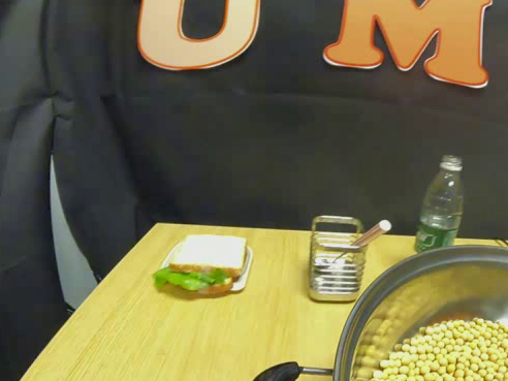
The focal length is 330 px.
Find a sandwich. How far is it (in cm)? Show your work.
Location: (203, 268)
Endpoints: (168, 261), (243, 267)
Size in the image = sqrt((243 - 168)**2 + (267 - 261)**2) = 75 px
Real size ~ 10.9 cm
Depth = focal length * real size / size in the image = 330 * 10.9 / 75 = 48.0 cm
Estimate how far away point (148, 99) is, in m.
0.647
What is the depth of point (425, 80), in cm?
58.2
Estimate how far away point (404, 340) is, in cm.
22.7
